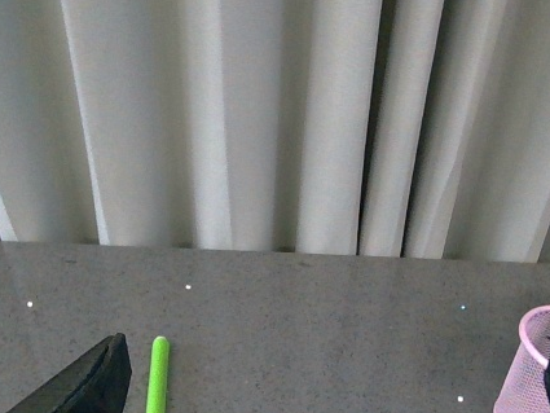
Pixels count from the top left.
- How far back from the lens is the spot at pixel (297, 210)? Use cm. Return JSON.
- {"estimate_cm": 67}
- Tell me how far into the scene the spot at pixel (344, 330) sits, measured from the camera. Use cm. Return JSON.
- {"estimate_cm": 53}
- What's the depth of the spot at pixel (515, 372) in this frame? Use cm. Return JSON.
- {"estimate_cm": 40}
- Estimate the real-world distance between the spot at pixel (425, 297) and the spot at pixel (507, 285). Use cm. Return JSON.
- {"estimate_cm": 11}
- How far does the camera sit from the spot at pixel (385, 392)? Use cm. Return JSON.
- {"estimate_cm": 45}
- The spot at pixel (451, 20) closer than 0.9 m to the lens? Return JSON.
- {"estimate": true}
